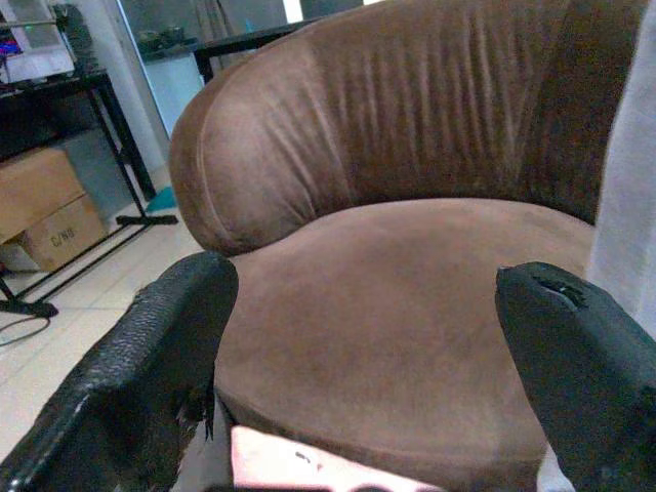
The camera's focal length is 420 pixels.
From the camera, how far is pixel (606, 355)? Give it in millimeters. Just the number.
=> 64
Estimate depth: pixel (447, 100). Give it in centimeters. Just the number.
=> 73.8
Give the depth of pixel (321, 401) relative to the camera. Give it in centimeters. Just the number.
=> 44.4
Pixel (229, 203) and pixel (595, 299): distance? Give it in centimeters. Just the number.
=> 67.7
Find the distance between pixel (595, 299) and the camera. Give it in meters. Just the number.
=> 0.074
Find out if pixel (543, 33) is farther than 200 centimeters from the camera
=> No.
